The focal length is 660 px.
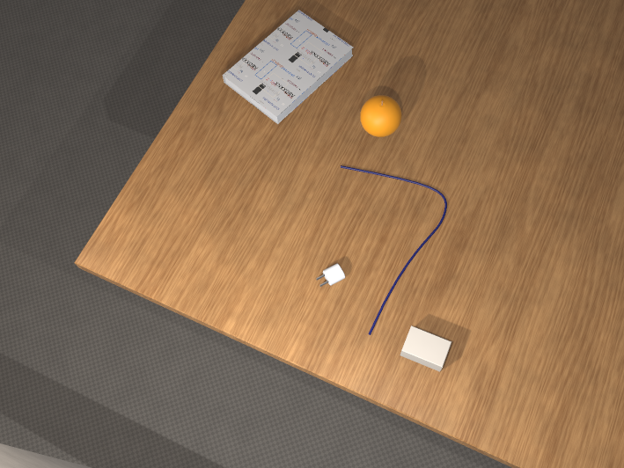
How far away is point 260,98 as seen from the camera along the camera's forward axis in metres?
1.206

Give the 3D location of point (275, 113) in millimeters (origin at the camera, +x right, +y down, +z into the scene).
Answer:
(-67, -217, 1190)

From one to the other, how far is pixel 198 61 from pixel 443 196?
4.672ft

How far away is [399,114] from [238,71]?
316 mm

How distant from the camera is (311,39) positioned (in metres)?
1.258

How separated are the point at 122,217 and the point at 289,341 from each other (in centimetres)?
36.9

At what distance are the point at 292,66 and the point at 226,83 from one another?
130mm

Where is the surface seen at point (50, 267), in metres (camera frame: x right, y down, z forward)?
(-0.792, 0.103, 1.989)

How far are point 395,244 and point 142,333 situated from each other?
3.431 ft

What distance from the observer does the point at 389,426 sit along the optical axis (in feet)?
5.765

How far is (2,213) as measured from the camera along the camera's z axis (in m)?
2.074

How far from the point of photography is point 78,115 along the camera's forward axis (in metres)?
2.218

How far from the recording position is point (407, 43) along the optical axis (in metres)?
1.273

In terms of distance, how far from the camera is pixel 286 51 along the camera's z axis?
49.12 inches

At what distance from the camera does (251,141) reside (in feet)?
3.924

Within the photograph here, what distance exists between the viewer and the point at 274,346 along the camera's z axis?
1.036 m

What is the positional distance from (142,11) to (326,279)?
1.719 m

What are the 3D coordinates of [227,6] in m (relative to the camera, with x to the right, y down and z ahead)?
(-0.307, -0.825, 2.390)
